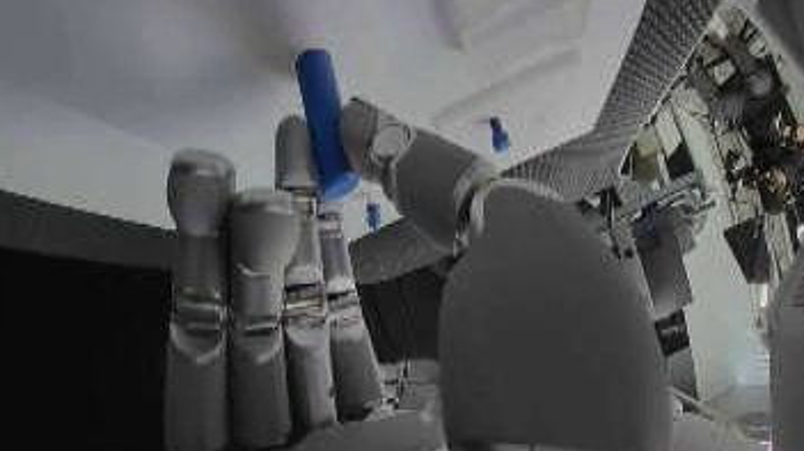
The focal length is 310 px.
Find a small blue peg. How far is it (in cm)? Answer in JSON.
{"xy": [324, 122], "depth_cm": 11.1}
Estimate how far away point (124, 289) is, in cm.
27.4
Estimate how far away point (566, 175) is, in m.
0.442
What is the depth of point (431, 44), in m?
0.148
